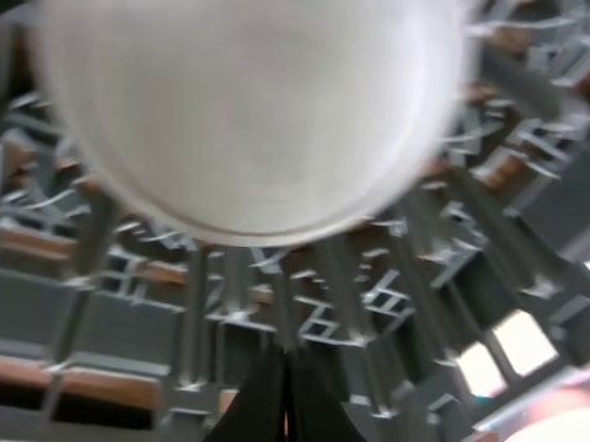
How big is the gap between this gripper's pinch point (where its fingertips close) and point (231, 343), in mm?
184

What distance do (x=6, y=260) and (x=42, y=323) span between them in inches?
1.63

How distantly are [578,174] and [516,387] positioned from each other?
112 mm

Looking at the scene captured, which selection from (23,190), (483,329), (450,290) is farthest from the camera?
(450,290)

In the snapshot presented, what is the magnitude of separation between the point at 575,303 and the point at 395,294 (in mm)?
102

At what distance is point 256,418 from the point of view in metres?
0.060

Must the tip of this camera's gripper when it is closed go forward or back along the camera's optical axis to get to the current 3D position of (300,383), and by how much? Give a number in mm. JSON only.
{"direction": "back", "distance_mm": 23}

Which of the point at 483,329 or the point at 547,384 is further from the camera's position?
the point at 483,329

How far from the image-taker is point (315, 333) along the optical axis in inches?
11.60

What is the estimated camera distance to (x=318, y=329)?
0.292 metres

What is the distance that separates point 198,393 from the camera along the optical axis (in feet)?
0.725

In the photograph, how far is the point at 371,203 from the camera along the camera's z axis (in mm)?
109

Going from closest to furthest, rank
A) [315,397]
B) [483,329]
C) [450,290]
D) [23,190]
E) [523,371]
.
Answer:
1. [315,397]
2. [23,190]
3. [523,371]
4. [483,329]
5. [450,290]

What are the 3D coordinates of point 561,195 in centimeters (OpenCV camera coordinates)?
(13.4, -1.3, 20.3)

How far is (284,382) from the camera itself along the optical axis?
0.253ft

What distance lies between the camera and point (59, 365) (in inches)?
6.10

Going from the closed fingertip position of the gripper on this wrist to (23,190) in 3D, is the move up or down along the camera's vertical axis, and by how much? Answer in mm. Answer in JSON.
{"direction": "up", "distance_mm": 48}

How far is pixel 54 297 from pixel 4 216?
0.056m

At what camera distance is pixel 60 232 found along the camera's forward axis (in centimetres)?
20.5

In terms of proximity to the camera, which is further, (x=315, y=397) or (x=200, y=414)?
(x=200, y=414)

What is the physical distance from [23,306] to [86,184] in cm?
8.4

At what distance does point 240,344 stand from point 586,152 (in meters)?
0.229

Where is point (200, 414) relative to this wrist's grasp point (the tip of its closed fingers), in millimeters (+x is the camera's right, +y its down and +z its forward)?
(-49, 73, 124)

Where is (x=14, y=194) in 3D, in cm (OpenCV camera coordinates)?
(-13.3, -1.3, 18.5)

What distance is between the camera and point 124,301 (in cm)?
23.3

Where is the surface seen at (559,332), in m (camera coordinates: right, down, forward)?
(0.127, 0.054, 0.193)

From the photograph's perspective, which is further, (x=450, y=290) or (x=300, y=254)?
(x=450, y=290)
